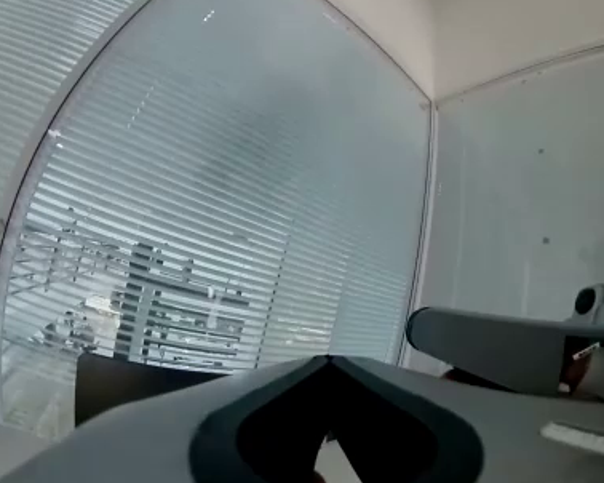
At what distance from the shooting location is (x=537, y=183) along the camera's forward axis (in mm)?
599

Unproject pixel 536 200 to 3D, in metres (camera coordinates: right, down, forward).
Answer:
(0.790, -0.142, 0.596)

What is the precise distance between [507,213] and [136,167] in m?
1.098

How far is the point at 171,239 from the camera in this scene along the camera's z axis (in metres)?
0.485

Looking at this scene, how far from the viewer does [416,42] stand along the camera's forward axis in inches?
40.58

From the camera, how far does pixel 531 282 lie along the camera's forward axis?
560mm

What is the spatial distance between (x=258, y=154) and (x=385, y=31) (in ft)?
3.190

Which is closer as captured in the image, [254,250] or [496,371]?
[496,371]

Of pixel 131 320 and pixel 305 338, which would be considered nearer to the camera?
pixel 131 320

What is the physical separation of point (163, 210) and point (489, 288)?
3.209 feet

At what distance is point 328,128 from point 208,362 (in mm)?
714

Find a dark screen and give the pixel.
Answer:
[131,387]

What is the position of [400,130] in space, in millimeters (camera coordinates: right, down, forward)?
(401, -466, 896)

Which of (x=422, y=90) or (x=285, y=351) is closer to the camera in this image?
(x=285, y=351)

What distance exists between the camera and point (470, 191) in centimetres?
82.2

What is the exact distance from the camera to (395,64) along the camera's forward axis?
91.6 cm

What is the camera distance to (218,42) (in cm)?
52.4

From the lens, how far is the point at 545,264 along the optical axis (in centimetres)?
53.3
